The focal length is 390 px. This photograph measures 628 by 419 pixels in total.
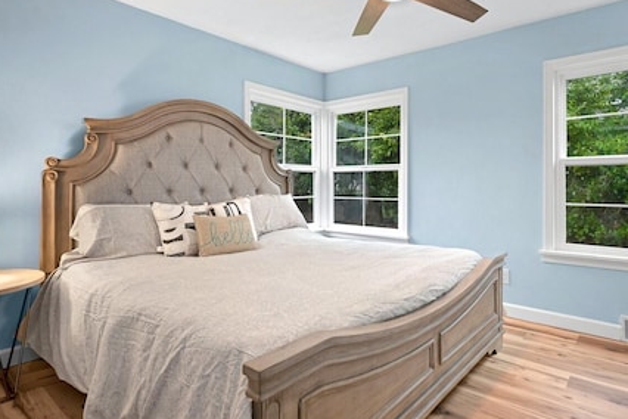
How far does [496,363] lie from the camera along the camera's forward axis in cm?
246

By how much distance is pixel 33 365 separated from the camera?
2605mm

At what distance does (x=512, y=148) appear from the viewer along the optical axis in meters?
3.12

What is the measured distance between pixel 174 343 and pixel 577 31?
3311 mm

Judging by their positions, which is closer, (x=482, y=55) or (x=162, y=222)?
(x=162, y=222)

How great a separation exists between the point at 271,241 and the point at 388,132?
1857mm

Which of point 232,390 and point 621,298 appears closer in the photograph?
point 232,390

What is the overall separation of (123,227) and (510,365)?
2527mm

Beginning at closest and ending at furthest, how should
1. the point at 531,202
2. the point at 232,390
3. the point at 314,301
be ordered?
the point at 232,390 < the point at 314,301 < the point at 531,202

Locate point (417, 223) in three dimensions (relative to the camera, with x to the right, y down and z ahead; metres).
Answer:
(1.03, 0.13, 3.80)

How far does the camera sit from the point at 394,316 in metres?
1.63

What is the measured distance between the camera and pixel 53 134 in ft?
8.65

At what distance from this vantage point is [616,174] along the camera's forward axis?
8.88ft

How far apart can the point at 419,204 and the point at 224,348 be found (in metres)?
2.88

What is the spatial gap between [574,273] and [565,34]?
1.82 m

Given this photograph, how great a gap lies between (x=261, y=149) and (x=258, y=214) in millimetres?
749

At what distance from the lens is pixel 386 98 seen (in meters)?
3.94

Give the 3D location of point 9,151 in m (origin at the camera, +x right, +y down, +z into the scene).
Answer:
(-1.79, -0.36, 2.48)

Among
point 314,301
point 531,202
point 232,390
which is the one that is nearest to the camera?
point 232,390

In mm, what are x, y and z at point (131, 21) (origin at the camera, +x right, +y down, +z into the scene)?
(-1327, -1393, 2927)

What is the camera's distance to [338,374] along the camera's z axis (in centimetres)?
135

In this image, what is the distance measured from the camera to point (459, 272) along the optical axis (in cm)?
218
